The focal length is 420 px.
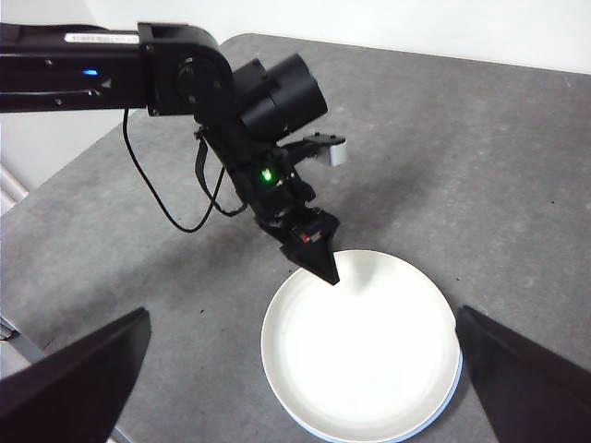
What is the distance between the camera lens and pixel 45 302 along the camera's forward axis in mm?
591

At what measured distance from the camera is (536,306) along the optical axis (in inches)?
17.22

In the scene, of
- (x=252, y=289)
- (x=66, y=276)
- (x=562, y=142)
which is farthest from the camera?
(x=66, y=276)

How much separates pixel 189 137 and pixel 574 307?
0.647 meters

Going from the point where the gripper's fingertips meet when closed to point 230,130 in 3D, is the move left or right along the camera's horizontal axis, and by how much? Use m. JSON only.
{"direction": "left", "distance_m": 0.062}

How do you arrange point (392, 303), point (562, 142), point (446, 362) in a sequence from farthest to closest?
point (562, 142) → point (392, 303) → point (446, 362)

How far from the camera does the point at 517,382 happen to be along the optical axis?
0.092 meters

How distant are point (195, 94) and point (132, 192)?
440 mm

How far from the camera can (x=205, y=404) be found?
1.468ft

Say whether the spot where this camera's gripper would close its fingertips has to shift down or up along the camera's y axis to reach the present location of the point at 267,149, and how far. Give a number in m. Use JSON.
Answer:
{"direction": "up", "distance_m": 0.092}

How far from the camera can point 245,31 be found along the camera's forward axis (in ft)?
3.328

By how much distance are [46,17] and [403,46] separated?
3.468 feet

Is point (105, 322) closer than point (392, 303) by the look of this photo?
No

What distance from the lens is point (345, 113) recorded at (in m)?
0.721

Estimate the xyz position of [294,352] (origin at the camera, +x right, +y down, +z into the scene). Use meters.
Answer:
(-0.010, 0.144, 0.455)

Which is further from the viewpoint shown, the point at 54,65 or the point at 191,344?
the point at 191,344

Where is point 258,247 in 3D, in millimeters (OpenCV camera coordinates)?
(-61, 38, 568)

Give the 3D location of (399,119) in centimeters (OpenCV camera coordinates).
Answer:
(15.7, -16.4, 67.9)

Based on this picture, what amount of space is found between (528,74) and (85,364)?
0.768 m

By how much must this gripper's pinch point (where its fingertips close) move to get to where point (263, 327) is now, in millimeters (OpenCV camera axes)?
(-44, 89, 338)

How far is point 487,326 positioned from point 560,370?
0.023 metres

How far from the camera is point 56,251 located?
2.141 feet

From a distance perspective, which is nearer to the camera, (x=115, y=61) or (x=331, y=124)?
(x=115, y=61)

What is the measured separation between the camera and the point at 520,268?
0.469 metres

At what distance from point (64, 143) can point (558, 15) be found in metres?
1.414

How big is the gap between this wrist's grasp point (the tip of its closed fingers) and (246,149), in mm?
257

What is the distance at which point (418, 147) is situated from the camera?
2.059 ft
